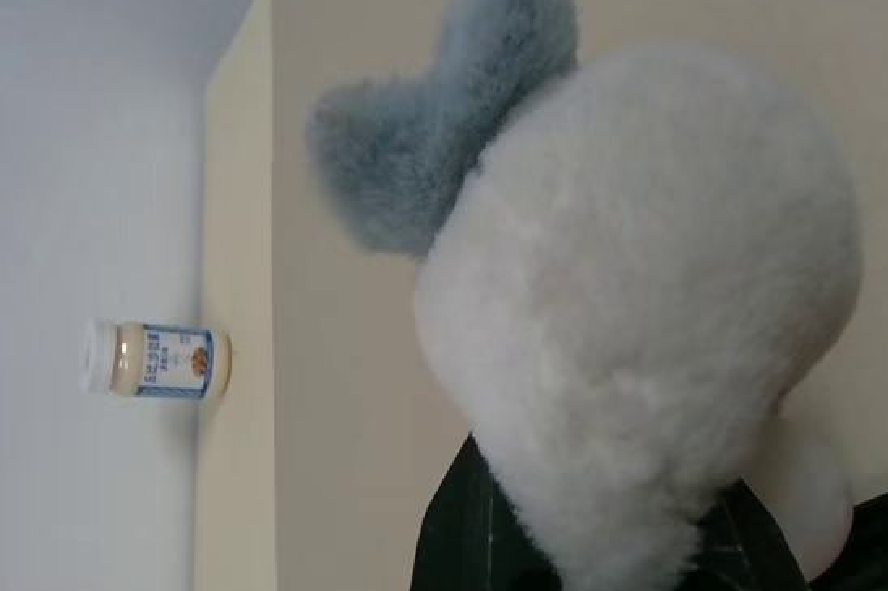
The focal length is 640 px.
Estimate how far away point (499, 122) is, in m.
0.070
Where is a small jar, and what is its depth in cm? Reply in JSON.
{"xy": [156, 361], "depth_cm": 49.5}
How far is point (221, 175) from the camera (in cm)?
62.0
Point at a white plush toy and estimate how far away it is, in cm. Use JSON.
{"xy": [648, 345], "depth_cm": 5.8}
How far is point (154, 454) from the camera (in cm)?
56.4
